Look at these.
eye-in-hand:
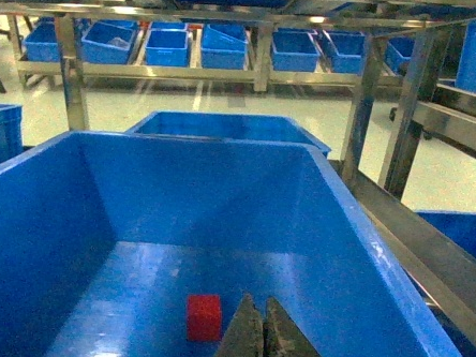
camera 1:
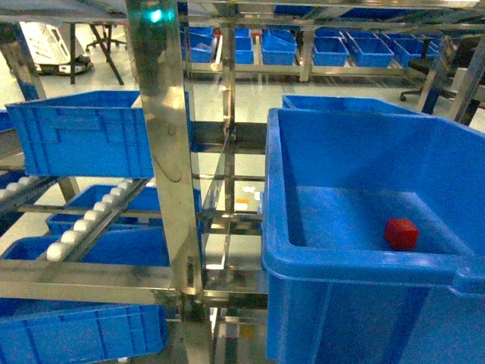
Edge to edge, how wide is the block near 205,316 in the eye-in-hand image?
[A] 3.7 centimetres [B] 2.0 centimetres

[A] 3.7 centimetres

